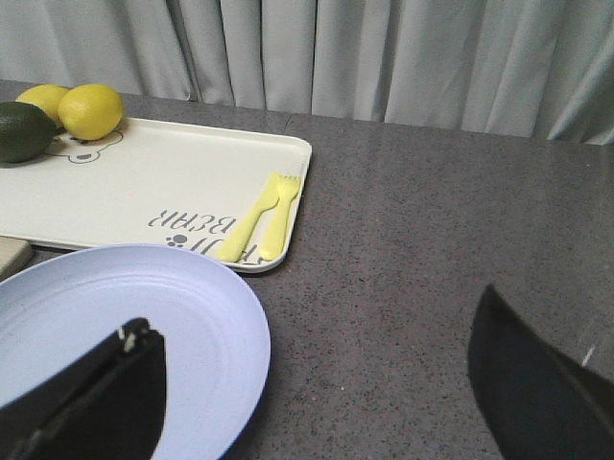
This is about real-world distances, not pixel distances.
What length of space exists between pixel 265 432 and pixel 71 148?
445 millimetres

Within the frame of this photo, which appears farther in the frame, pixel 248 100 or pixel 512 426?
pixel 248 100

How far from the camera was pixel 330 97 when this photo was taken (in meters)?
0.70

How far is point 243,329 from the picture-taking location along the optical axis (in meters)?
0.36

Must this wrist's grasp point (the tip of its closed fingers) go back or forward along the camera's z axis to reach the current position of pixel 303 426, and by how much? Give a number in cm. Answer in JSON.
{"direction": "forward", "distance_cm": 19.9}

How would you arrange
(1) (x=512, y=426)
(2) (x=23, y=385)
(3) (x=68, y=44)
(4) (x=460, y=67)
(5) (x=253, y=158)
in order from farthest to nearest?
(3) (x=68, y=44), (4) (x=460, y=67), (5) (x=253, y=158), (2) (x=23, y=385), (1) (x=512, y=426)

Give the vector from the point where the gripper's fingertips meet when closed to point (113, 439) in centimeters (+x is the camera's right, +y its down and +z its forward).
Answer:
(-3.9, 1.0, -2.5)

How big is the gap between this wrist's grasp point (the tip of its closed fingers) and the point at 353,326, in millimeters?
278

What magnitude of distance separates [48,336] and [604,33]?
702 mm

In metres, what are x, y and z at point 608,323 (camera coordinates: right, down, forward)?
(0.260, 0.089, 0.406)

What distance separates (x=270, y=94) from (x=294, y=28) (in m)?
0.11

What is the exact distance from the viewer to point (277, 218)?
1.600ft

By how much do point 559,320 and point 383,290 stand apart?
0.15 meters

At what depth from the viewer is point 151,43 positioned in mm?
703

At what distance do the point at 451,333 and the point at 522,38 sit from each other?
1.380 feet

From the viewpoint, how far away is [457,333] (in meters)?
0.39

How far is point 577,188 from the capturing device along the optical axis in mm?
586

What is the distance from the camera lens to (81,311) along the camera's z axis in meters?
0.38

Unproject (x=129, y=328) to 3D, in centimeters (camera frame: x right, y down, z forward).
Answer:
(-3.9, 2.4, 10.5)

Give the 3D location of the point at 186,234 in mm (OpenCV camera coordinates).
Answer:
(-116, 15, 466)

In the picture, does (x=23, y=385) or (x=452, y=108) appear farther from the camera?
(x=452, y=108)

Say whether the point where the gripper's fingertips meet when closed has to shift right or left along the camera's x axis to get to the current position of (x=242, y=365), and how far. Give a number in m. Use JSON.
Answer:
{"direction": "left", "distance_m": 0.047}

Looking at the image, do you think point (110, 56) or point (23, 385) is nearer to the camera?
point (23, 385)

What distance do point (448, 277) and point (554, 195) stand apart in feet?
0.74

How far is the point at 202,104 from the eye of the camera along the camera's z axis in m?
0.72

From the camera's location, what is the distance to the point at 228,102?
73.9cm

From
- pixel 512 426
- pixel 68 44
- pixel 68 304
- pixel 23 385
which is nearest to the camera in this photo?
pixel 512 426
